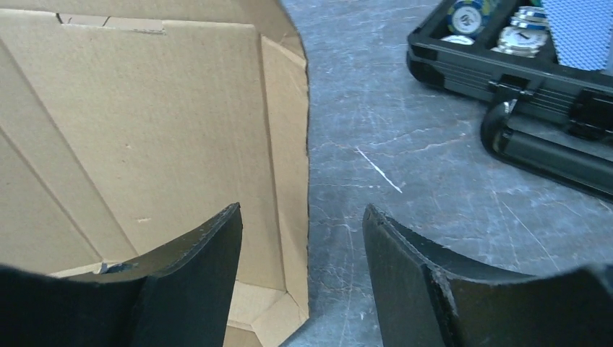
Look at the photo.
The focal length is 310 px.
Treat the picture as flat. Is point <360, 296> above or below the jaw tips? Below
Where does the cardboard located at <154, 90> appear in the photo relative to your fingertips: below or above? Above
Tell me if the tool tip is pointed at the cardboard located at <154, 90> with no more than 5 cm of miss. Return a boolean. False
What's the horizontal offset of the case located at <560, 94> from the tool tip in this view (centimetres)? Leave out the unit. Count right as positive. 20.0
